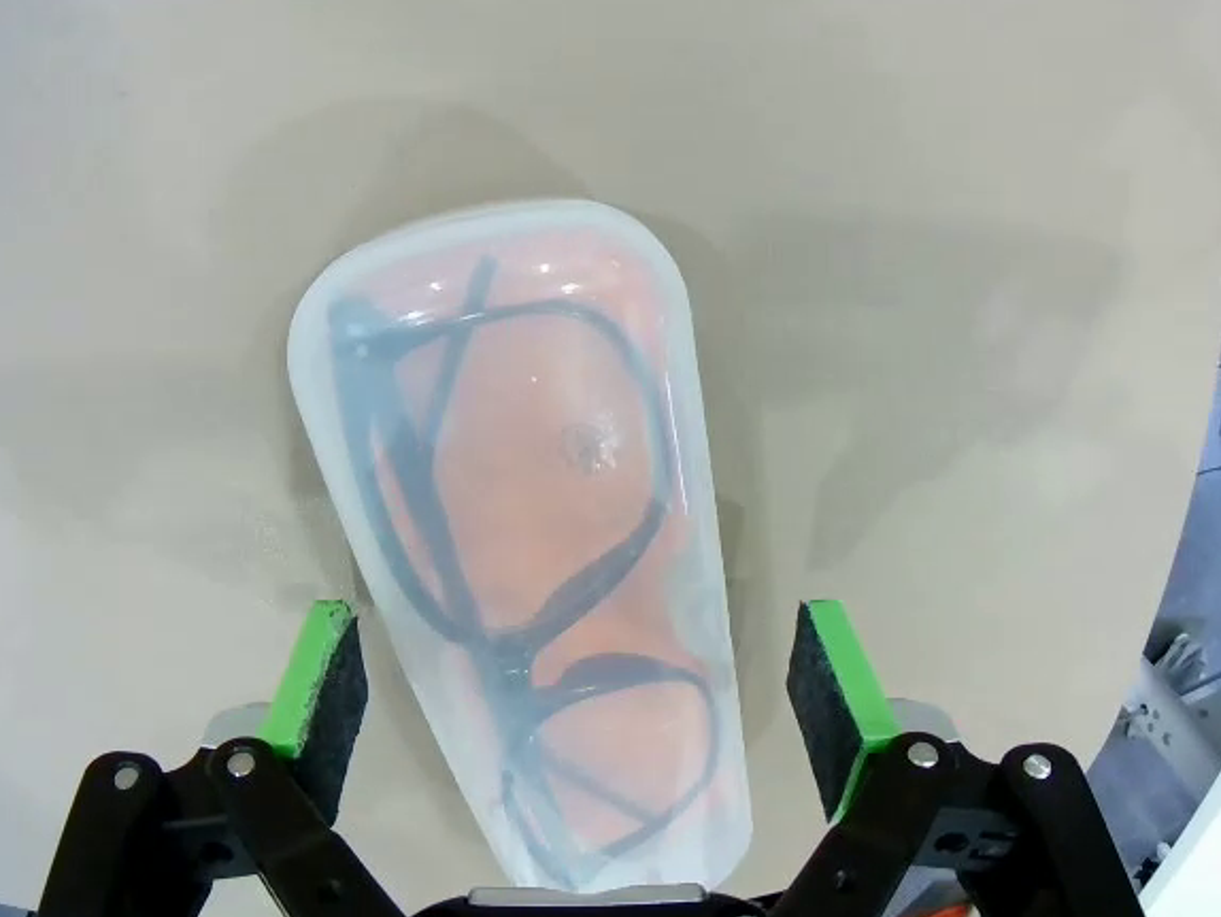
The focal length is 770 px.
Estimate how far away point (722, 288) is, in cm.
13.6
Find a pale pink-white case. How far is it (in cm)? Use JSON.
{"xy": [513, 520], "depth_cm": 12.5}
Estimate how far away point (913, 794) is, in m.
0.086
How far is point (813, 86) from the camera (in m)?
0.123
